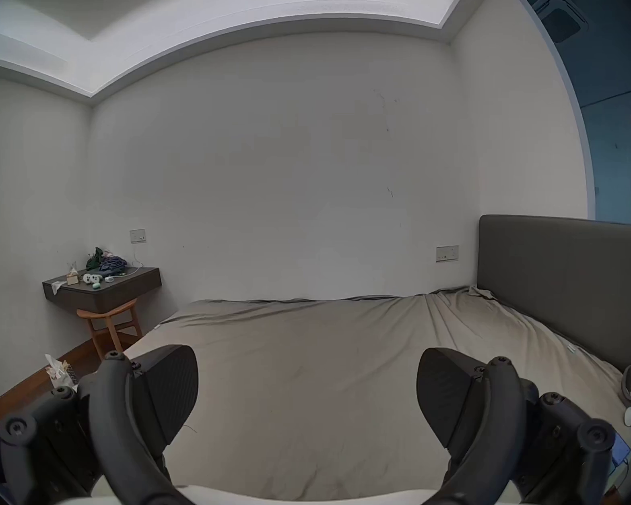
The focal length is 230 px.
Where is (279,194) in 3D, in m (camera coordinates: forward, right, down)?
(1.334, -0.216, -0.347)

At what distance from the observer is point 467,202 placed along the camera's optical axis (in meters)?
1.29

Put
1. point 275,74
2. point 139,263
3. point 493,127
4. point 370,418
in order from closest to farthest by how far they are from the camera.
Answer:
point 370,418 < point 493,127 < point 275,74 < point 139,263

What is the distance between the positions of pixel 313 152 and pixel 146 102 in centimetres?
146.6

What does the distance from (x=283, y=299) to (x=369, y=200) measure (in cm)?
82.0

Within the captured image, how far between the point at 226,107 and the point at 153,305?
1.58 metres

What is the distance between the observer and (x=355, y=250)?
4.519ft

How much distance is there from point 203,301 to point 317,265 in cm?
81.5

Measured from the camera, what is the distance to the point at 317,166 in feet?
4.26

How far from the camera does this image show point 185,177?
1.33 metres

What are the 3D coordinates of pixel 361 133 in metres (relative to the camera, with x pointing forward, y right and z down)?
(1.254, 0.287, -0.718)

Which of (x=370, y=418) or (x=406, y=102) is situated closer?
(x=370, y=418)

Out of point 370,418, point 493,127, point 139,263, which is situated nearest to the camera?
point 370,418

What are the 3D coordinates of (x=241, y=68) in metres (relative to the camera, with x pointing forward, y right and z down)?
(1.187, -0.507, -1.266)

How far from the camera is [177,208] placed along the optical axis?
1367 mm

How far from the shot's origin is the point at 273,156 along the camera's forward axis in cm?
129.6

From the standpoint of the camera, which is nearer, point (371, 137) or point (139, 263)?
point (371, 137)

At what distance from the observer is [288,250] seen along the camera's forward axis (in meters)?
1.39

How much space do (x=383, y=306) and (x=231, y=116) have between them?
1.52 meters

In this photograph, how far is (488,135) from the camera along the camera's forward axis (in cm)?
108.0

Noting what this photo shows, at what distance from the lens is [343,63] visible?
1164mm

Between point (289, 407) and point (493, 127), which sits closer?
point (289, 407)

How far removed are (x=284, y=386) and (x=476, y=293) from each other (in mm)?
1292
